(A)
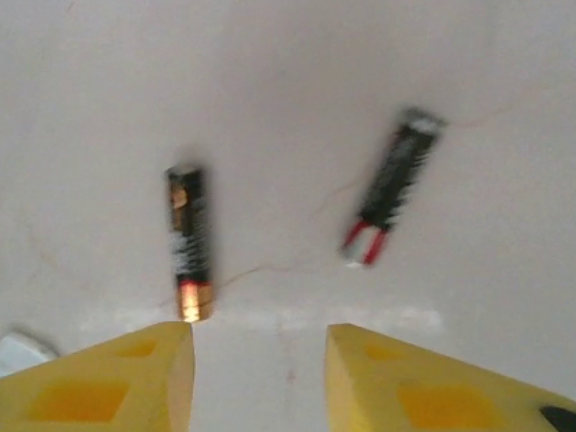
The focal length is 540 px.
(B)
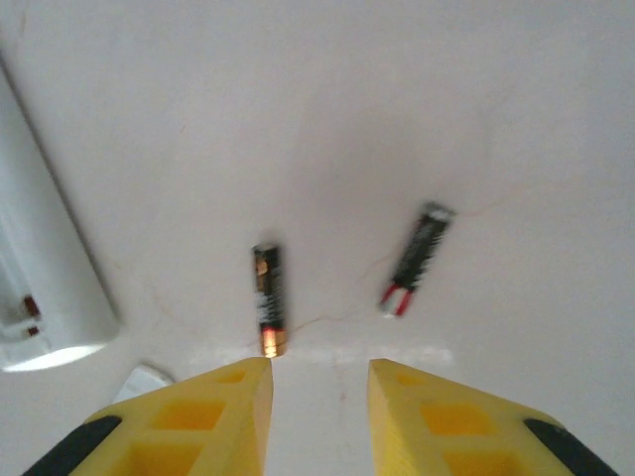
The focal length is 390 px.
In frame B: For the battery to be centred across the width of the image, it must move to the left.
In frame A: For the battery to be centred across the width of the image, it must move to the left.
